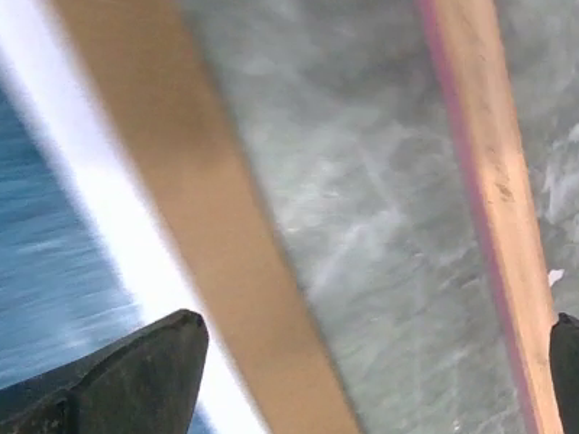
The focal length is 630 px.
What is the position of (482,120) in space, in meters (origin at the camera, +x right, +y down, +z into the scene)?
(0.060, -0.030, 0.187)

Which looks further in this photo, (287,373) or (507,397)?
(507,397)

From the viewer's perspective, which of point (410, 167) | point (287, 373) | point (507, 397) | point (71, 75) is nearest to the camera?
point (71, 75)

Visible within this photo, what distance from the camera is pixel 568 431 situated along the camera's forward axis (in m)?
0.121

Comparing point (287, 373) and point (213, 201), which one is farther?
point (287, 373)

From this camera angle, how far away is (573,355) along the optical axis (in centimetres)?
11.9

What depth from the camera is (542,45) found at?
0.603 feet

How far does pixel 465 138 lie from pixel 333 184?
44mm

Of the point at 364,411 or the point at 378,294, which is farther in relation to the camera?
the point at 364,411

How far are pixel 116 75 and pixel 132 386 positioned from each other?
0.302 ft

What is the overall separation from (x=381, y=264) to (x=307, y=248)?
0.026 meters

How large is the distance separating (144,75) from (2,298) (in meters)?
0.080

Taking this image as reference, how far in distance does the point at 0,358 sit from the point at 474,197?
0.158 meters

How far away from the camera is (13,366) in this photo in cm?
21.1

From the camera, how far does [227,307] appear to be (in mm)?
207

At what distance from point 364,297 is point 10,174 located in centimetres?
11.2

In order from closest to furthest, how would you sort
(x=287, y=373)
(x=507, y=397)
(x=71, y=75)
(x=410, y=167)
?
(x=71, y=75), (x=410, y=167), (x=287, y=373), (x=507, y=397)

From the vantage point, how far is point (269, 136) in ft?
0.621

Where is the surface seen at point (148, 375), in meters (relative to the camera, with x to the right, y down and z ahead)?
(-0.026, 0.030, 0.121)

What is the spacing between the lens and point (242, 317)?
210mm

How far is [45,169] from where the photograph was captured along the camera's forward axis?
0.603ft

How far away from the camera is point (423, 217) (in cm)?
20.5

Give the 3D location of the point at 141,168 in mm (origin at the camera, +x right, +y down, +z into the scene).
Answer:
(-40, -13, 186)
